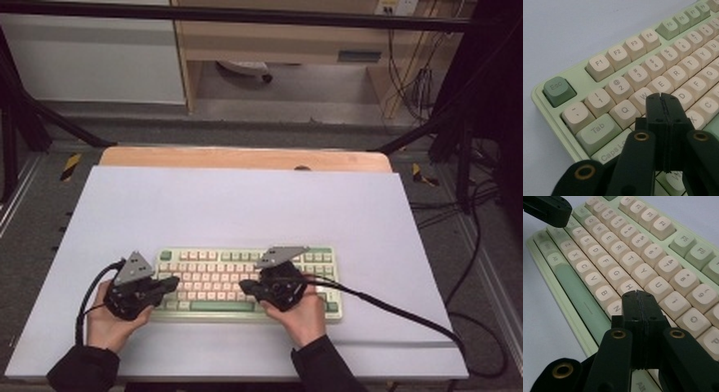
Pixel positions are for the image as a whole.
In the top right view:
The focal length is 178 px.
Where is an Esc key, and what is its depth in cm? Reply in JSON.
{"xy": [557, 90], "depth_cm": 12.9}
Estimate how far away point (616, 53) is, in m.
0.15
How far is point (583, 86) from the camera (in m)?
0.14
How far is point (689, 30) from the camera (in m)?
0.19
